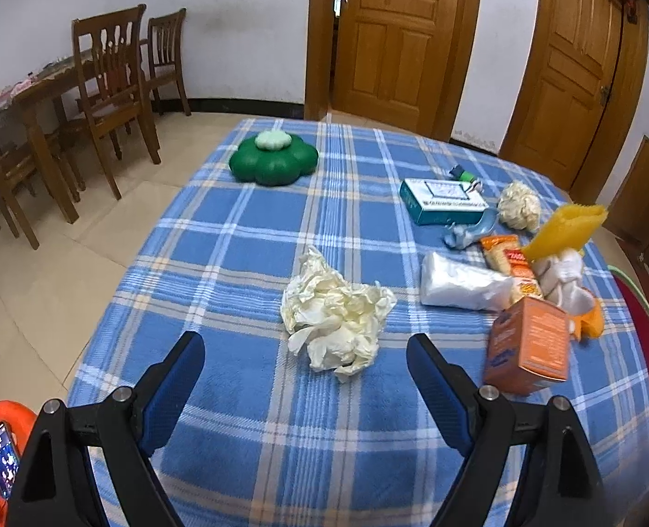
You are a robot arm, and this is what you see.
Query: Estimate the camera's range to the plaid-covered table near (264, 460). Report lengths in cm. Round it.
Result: 12
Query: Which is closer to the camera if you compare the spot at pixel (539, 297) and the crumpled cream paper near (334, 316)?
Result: crumpled cream paper near (334, 316)
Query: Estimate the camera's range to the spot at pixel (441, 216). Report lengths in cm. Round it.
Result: 25
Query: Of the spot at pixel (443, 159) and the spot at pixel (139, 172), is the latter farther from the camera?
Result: Yes
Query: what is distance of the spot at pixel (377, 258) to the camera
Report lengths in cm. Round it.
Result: 22
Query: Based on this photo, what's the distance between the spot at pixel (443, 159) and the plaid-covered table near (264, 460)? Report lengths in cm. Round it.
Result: 40
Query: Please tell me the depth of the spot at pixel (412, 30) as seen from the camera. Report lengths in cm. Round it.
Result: 129
